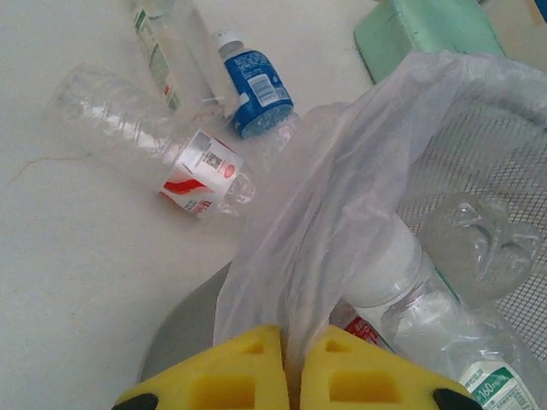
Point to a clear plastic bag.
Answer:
[339,205]

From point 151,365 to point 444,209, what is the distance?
255mm

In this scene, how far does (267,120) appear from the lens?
42.6 cm

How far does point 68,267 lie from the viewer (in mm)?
329

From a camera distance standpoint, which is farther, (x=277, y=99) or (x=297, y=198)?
(x=277, y=99)

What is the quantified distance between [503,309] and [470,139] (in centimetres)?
8.9

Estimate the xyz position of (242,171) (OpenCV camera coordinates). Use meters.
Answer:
(-0.027, -0.030, 0.364)

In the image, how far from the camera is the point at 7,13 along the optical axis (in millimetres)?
378

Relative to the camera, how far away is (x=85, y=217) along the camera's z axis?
1.142ft

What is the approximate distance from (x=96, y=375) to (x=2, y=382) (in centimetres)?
5.8

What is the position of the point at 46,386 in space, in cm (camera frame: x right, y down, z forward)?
(-15.9, 12.8, 29.7)

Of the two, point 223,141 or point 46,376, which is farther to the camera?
point 223,141

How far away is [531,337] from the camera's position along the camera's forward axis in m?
0.195

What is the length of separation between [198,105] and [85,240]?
0.498 feet

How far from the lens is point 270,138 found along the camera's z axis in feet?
1.540

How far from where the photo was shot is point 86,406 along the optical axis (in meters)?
0.304

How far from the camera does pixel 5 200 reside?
325 mm
